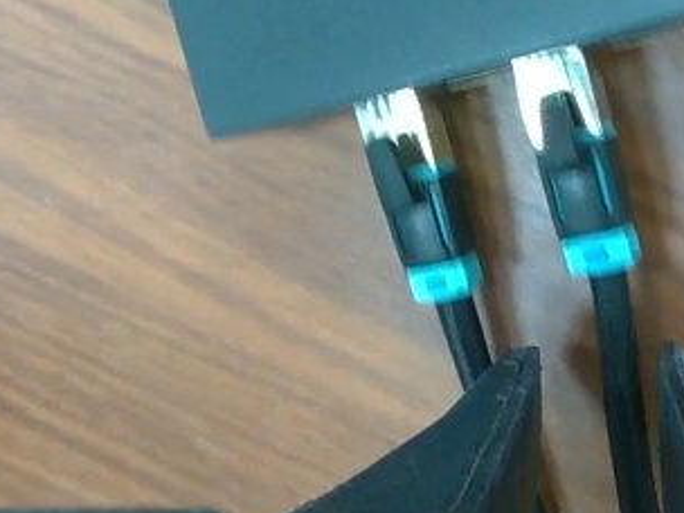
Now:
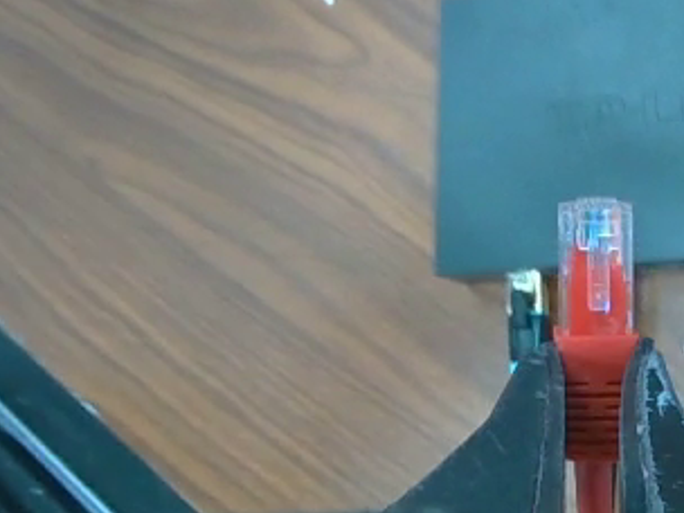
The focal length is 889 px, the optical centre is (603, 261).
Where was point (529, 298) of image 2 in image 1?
[408, 148]
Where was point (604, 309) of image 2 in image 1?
moved
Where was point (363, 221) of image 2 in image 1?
[84, 46]
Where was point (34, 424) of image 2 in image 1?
out of view
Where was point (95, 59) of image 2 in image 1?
out of view
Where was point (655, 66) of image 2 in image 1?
out of view
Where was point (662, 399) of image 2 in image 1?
on the gripper
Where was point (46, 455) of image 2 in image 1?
out of view
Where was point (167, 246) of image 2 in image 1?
out of view
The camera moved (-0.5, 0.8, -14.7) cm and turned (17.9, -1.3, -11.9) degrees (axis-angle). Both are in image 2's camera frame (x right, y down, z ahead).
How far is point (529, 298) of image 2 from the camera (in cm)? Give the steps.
Same point in image 1: (408, 148)
Lens distortion: small
Corrected for the turn = (408, 148) rotated by (-17.9, 1.3, 11.9) degrees = (427, 390)
Shift in x = 427 - 529 = -102 px
Pixels from centre = 427 - 603 = -176 px
Depth = (focal length * move right - pixels from centre * move ahead) / shift = (889 * (-0.5) - (-176) * (-14.7)) / (-102) = (-444.5 - 2587.2) / (-102) = -3031.7 / (-102) = 29.7 cm
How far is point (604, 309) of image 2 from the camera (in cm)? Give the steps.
Same point in image 1: it moved, so can't triangulate
Depth: about 13.8 cm
